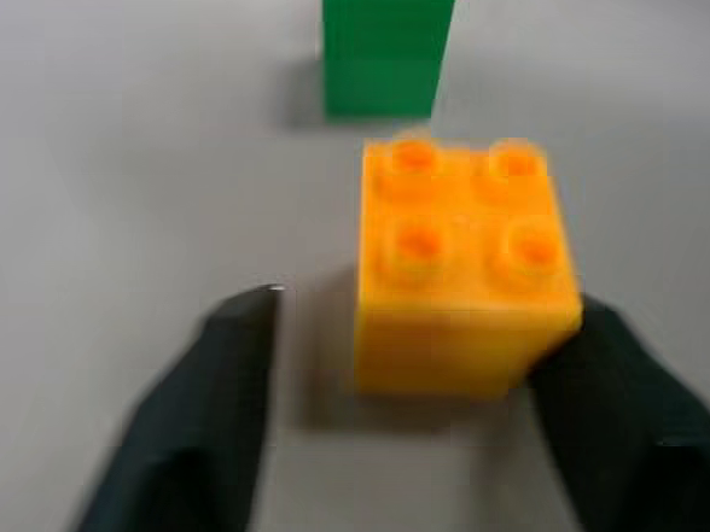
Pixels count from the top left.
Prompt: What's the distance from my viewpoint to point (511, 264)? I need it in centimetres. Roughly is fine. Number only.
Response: 7

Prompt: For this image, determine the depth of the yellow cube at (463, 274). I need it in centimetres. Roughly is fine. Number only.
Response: 7

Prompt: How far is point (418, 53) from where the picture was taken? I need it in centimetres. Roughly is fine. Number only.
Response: 12

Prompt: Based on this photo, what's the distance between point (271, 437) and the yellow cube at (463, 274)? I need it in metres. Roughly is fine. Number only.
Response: 0.05

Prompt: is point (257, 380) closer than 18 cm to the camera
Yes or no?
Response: yes

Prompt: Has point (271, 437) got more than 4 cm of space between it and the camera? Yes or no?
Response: yes

